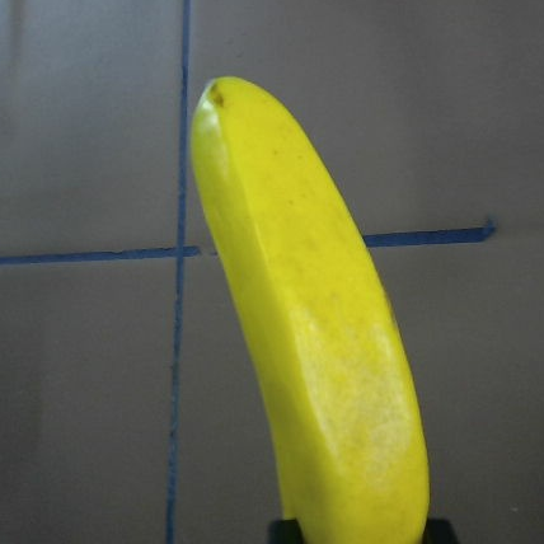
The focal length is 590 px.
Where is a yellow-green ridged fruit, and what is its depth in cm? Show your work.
Position in the image: (320, 331)
Opposite edges: (243, 330), (384, 293)
Span in the image = sqrt((384 - 243)**2 + (330 - 293)**2) = 146 px
True span ~ 3.3 cm
Depth = focal length * true span / span in the image = 590 * 3.3 / 146 = 13.3 cm
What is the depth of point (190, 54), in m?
0.607
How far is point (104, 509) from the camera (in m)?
0.605
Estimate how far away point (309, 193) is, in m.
0.142
